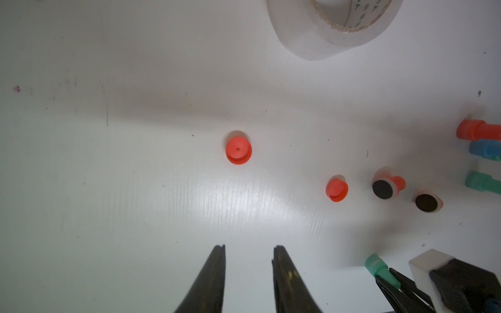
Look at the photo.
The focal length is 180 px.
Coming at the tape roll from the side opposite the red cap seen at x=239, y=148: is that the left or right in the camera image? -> Right
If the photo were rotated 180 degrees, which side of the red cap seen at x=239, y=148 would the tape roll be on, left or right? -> Left
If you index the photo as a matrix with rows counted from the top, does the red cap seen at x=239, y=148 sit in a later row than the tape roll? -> Yes
